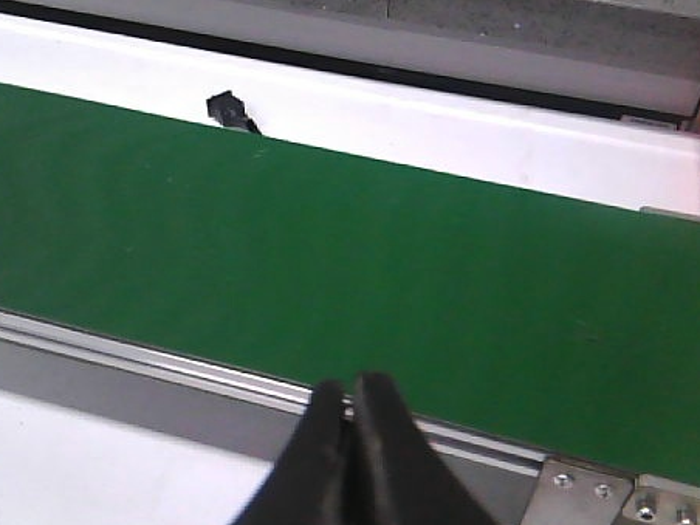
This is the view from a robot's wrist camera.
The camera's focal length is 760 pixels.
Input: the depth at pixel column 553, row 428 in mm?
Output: 303 mm
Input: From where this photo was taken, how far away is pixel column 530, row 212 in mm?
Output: 382 mm
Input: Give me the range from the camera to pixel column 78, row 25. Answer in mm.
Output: 626 mm
